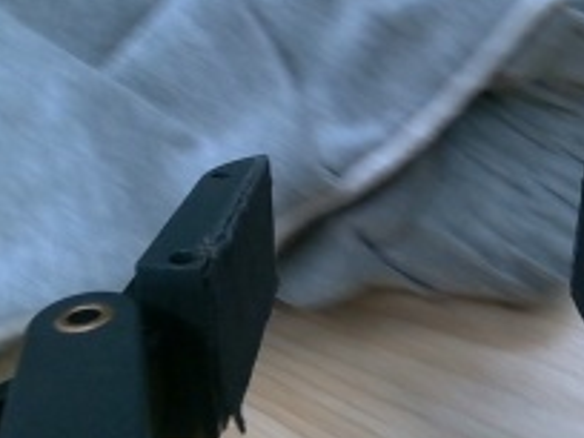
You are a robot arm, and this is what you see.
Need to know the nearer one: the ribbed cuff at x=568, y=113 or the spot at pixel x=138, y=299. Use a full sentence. In this photo, of the ribbed cuff at x=568, y=113 and the spot at pixel x=138, y=299, the one closer to the camera is the spot at pixel x=138, y=299.
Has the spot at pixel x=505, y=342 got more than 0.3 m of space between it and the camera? No.
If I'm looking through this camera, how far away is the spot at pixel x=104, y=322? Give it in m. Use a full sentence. From the viewpoint of this photo, the spot at pixel x=104, y=322 is 0.069 m away.
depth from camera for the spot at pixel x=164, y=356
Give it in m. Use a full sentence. Seen from the camera, the spot at pixel x=164, y=356 lies at a depth of 0.073 m.
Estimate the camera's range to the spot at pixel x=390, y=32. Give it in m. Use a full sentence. The distance between the camera and the spot at pixel x=390, y=32 comes out to 0.108 m.
